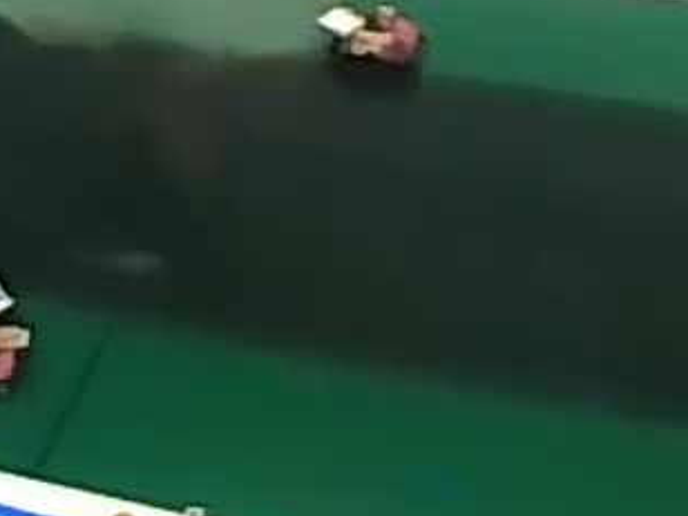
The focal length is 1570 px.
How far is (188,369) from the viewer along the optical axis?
0.656 meters

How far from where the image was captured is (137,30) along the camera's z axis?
5.235 feet

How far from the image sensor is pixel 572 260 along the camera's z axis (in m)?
1.341

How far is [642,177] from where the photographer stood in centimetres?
131.1

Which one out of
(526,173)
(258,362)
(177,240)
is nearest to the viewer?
(258,362)

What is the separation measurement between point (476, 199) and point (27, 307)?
0.710 meters

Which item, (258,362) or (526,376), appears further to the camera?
(526,376)

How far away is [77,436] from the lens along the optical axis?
63.9cm

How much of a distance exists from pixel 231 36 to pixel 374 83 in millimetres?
746

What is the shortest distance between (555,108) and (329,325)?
0.269m

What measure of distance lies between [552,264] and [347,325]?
182 millimetres

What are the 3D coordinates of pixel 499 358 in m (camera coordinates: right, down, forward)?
(0.130, 0.084, 1.361)

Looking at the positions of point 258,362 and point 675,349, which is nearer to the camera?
point 258,362

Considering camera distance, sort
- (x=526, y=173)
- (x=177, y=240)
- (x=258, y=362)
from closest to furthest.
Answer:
(x=258, y=362) → (x=526, y=173) → (x=177, y=240)

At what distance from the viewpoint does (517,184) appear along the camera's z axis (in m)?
1.332

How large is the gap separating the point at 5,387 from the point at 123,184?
1.077 meters

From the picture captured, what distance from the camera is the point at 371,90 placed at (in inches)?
32.50

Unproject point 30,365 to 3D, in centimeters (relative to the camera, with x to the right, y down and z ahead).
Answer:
(-13.2, 4.5, 65.8)

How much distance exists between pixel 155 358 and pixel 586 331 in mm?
744

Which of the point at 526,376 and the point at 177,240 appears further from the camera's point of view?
the point at 177,240

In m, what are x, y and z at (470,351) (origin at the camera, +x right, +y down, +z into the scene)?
(0.107, 0.079, 1.373)

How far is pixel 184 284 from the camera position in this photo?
5.675 ft

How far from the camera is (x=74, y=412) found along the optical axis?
647 mm
